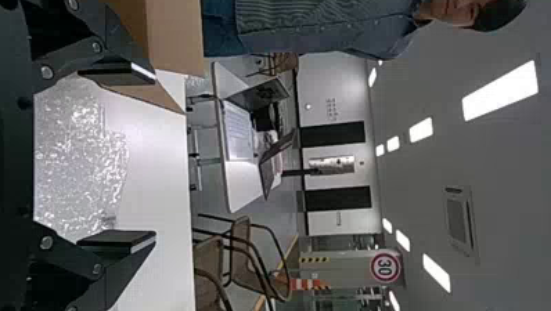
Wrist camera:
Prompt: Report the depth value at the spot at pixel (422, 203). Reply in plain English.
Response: The camera sees the spot at pixel (422, 203) at a depth of 17.2 ft.

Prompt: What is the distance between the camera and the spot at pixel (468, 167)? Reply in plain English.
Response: The estimated depth of the spot at pixel (468, 167) from the camera is 11.3 ft.

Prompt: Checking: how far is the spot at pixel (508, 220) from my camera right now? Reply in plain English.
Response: Looking through the camera, the spot at pixel (508, 220) is about 9.0 ft away.

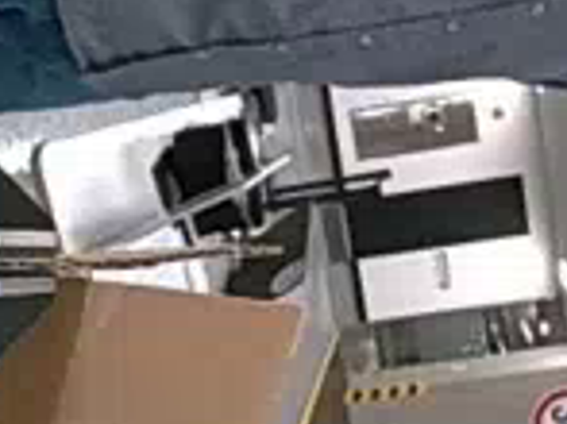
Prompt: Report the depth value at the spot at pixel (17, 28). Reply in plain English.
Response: The camera sees the spot at pixel (17, 28) at a depth of 3.1 ft.

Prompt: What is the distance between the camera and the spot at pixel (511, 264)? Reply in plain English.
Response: The estimated depth of the spot at pixel (511, 264) from the camera is 26.3 ft.

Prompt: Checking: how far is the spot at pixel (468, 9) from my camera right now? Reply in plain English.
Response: Looking through the camera, the spot at pixel (468, 9) is about 2.7 ft away.

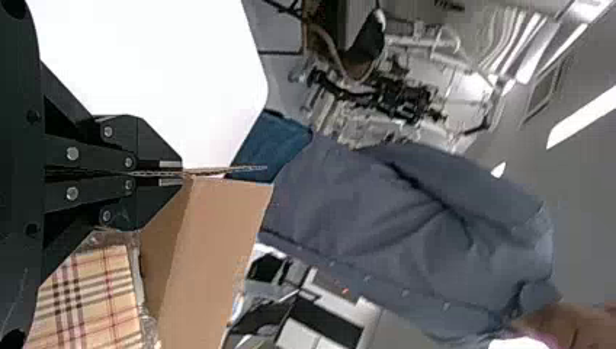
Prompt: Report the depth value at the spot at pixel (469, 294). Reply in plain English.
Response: The camera sees the spot at pixel (469, 294) at a depth of 2.1 ft.

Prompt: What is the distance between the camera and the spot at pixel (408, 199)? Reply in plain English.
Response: The estimated depth of the spot at pixel (408, 199) from the camera is 2.3 ft.

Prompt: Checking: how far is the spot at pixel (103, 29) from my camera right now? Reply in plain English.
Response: Looking through the camera, the spot at pixel (103, 29) is about 0.9 ft away.

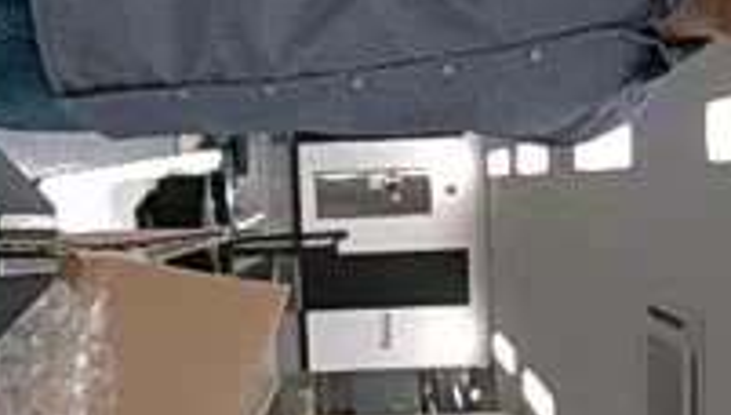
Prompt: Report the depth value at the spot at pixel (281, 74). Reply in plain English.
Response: The camera sees the spot at pixel (281, 74) at a depth of 2.4 ft.

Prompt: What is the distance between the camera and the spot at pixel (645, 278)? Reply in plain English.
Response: The estimated depth of the spot at pixel (645, 278) from the camera is 14.9 ft.

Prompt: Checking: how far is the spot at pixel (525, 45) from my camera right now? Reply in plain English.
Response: Looking through the camera, the spot at pixel (525, 45) is about 2.5 ft away.

